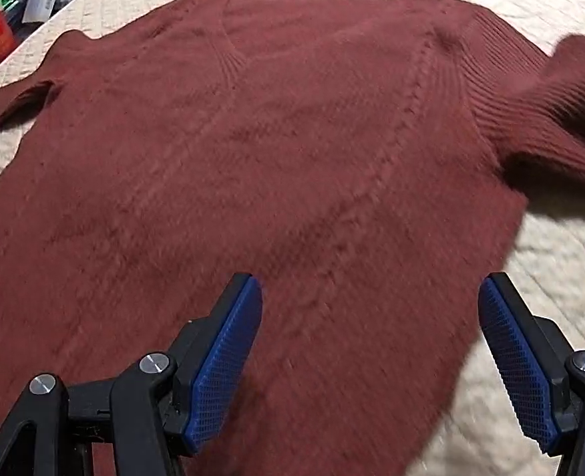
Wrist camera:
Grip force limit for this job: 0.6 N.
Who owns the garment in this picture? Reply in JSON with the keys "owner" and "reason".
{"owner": null, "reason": "I can't tell from the photo who it belongs to."}
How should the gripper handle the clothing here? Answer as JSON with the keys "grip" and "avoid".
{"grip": "Pinch a fold of the fabric gently and lift it slowly", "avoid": "Pulling hard, which could stretch or snag the fabric"}
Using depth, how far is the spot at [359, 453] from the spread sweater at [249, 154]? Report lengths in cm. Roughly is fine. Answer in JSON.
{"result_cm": 15}
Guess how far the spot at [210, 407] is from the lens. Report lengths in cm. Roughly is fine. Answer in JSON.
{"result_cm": 8}
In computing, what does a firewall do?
Filters network traffic
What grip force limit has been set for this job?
The grip force limit is set to 0.6 N.
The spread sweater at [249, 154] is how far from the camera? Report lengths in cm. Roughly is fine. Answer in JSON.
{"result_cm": 21}
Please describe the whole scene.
A dark red knitted garment is spread out over a cream, textured surface and fills most of the view. Two gripper fingers with blue pads reach in from the bottom corners. Part of something red and something dark can be seen at the top left corner.
